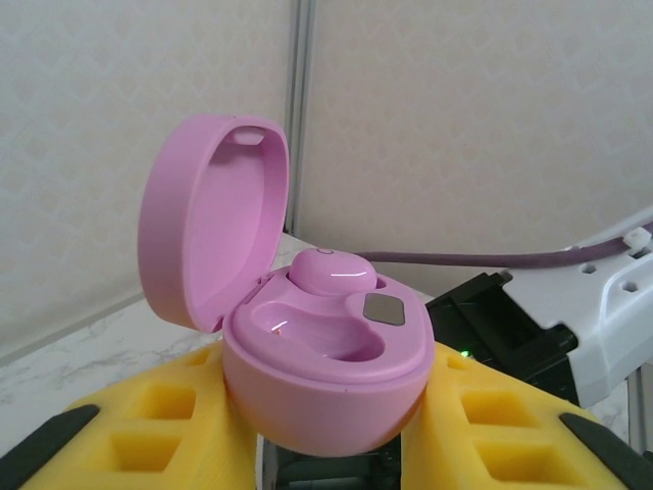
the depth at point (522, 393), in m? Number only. 0.070
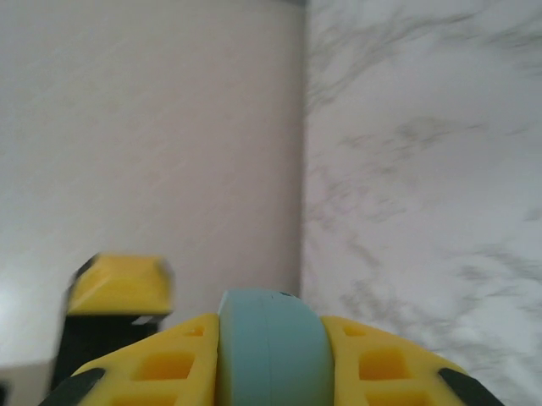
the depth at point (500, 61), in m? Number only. 0.293
